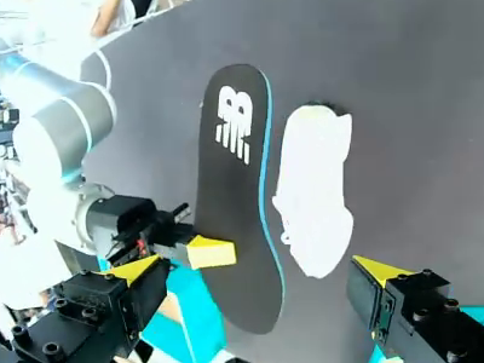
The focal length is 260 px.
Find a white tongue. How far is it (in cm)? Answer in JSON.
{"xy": [317, 220], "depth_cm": 35.2}
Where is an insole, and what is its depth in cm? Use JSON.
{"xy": [248, 289], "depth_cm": 21.9}
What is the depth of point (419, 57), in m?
0.322
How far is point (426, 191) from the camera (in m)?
0.348
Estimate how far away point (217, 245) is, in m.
0.213
